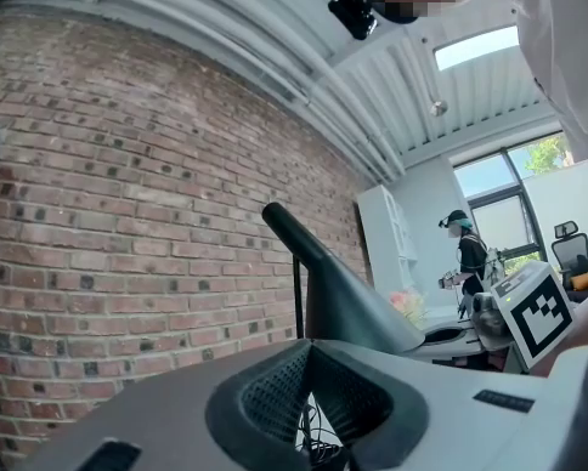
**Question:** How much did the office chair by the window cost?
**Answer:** The photo can't tell us that.

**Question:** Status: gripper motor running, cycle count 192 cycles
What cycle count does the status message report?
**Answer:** 192 cycles

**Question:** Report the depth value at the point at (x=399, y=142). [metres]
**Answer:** Roughly 2.27 meters.

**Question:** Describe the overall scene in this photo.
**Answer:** This is an indoor room with a brick wall on the left, a ceiling with exposed pipes, and tall windows on the right. Dark gripper parts fill the foreground above a pale surface. In the background, someone in dark clothing and a cap stands near the windows, close to a white object with a black square marker.

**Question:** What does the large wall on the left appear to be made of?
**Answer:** It appears to be made of brick.

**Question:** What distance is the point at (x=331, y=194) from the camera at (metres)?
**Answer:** Depth: 1.45 meters.

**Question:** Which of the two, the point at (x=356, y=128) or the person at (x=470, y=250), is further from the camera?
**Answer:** It would be the point at (x=356, y=128).

